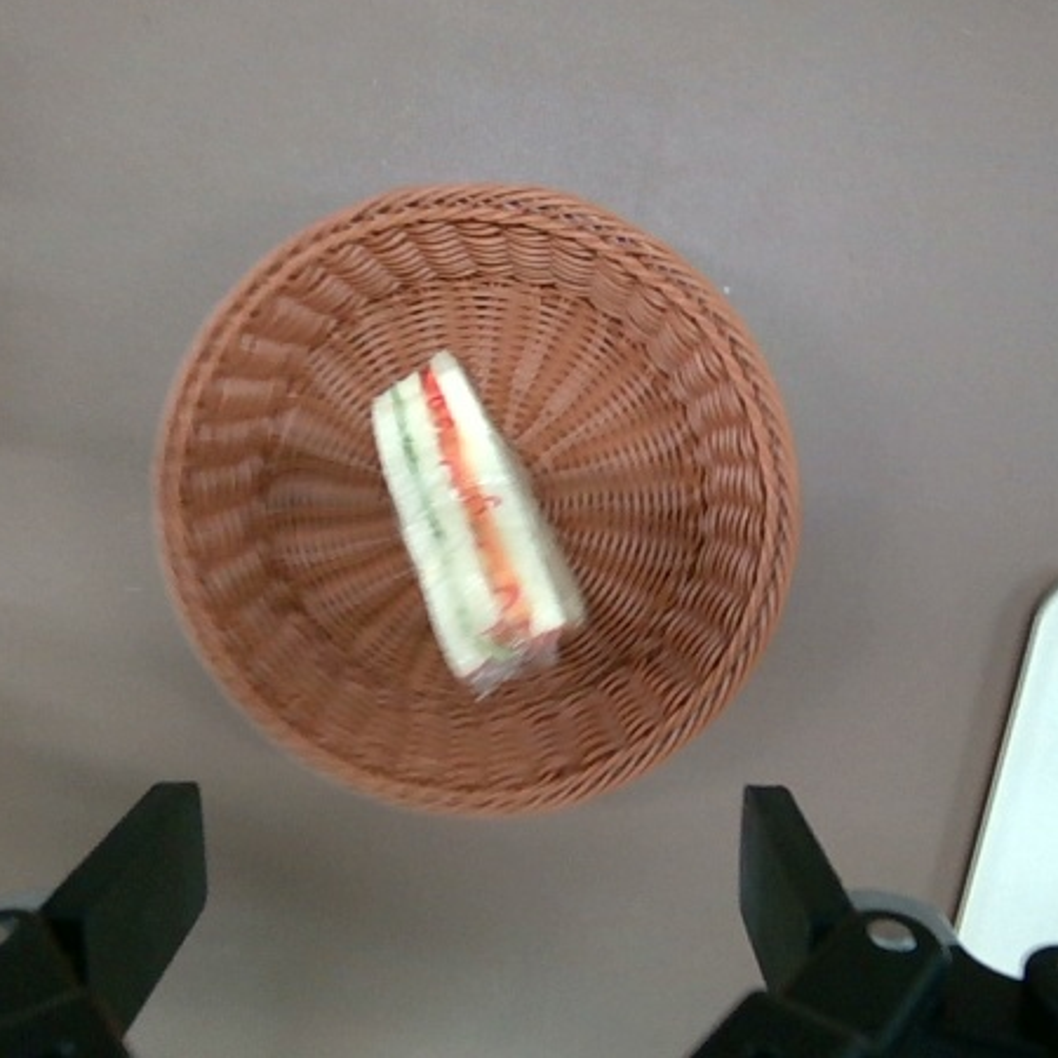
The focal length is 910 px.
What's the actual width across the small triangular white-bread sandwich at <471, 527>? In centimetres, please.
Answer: 5
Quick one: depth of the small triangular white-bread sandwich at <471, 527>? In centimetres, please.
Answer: 36
